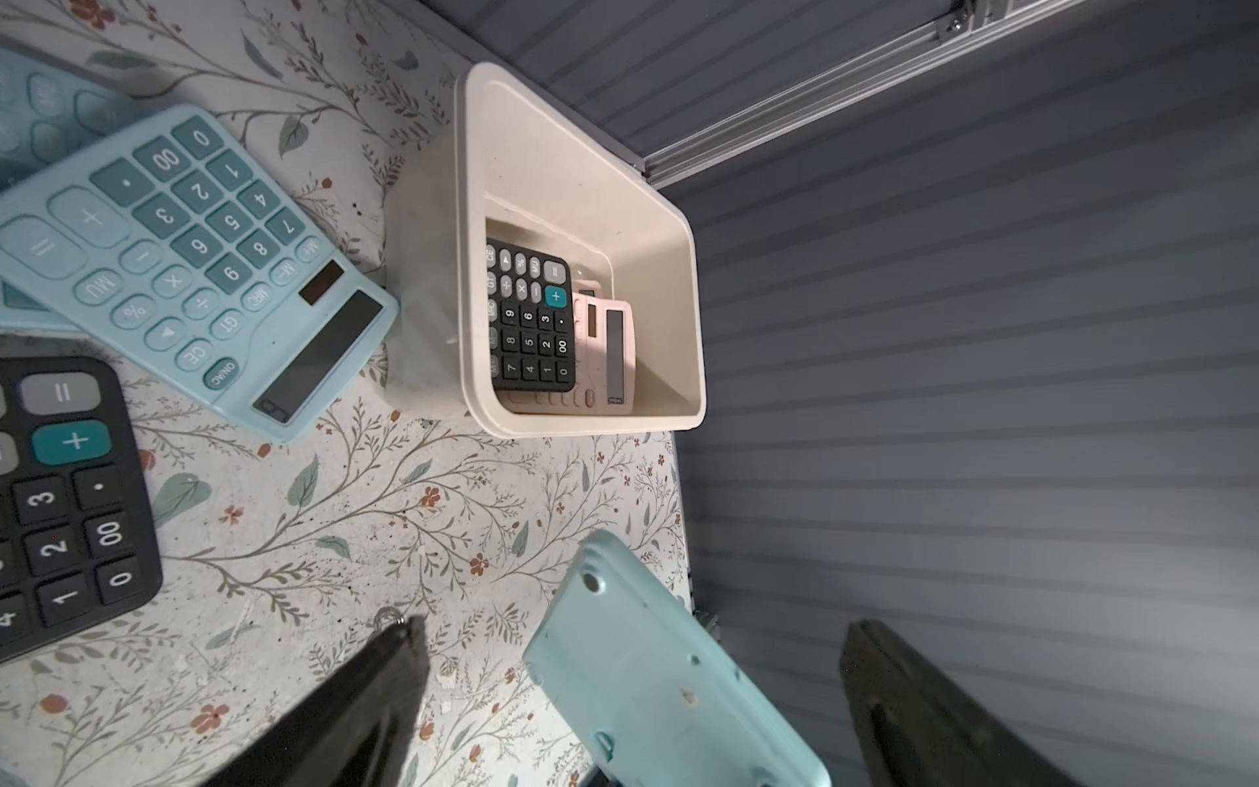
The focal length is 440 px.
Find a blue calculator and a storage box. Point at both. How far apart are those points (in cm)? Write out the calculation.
Blue calculator: at (155, 239), depth ≈ 22.0 cm
Storage box: at (513, 176), depth ≈ 36.2 cm
Difference in the image plane ≈ 17.1 cm
Depth difference = 36.2 - 22.0 = 14.2 cm
Straight-line distance = √(difference in the image plane² + depth difference²) = √(17.1² + 14.2²) = 22.2 cm
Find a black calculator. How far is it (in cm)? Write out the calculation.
Position in the image: (526, 277)
Opposite edges: (528, 249), (534, 390)
Apparent size = √((534 - 528)² + (390 - 249)²) = 141 px
Physical size ≈ 11.7 cm
Depth = focal length × physical size / apparent size = 440 × 11.7 / 141 = 36.5 cm
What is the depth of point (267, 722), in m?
0.26
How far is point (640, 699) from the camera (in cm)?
16.6
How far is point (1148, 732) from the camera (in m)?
0.47
